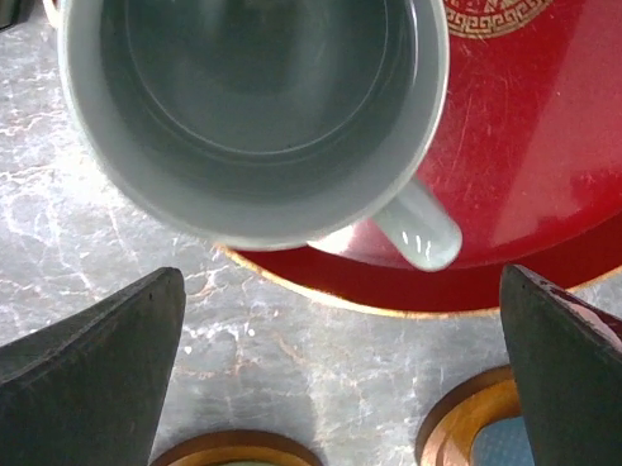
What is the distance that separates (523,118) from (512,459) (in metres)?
0.170

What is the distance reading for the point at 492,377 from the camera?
28.9 cm

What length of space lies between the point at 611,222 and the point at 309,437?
192 mm

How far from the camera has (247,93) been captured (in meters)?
0.197

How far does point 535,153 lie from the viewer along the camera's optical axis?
9.22 inches

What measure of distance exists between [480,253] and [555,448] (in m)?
0.153

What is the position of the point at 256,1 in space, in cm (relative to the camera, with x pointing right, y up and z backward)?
(-1.8, 7.9, -18.5)

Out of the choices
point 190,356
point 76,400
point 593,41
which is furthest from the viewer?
point 190,356

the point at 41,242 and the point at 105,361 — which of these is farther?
the point at 41,242

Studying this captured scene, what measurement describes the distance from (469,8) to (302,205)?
0.371 feet

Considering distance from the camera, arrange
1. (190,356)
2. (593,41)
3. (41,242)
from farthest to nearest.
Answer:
(190,356), (41,242), (593,41)

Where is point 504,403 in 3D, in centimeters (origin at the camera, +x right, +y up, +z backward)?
(10.5, -9.2, -29.4)

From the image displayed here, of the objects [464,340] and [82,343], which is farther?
[464,340]

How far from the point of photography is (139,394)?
12.1 cm

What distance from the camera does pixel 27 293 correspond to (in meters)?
0.246

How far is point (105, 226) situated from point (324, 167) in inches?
4.39

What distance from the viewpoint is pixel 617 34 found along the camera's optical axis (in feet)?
0.696

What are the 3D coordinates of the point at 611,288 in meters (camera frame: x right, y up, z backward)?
(0.157, -0.029, -0.276)

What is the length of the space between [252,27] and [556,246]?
0.170m

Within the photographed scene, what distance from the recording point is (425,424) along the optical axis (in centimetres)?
30.4

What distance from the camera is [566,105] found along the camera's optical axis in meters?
0.225

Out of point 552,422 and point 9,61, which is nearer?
point 552,422

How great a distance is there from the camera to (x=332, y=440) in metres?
0.306
